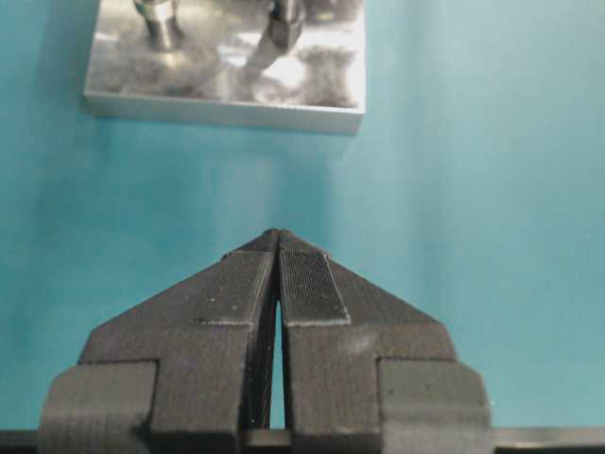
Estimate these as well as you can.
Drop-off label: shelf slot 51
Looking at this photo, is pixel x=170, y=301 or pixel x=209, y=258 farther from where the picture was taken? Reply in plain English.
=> That would be pixel x=209, y=258.
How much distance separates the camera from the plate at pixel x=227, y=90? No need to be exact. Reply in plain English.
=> The depth is 319mm.
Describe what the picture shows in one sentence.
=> The picture looks down at a teal surface with a silver metal slab carrying two upright metal posts at the top, and a pair of dark, stepped gripper fingers at the bottom.
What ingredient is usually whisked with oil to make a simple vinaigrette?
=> Vinegar
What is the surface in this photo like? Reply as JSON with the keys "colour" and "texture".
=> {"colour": "teal", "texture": "smooth"}
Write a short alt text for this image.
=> Dark gripper fingers point toward a shiny metal block on a teal surface.
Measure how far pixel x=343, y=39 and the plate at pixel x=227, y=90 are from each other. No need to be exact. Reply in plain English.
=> 73mm
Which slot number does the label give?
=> The label gives slot 51.
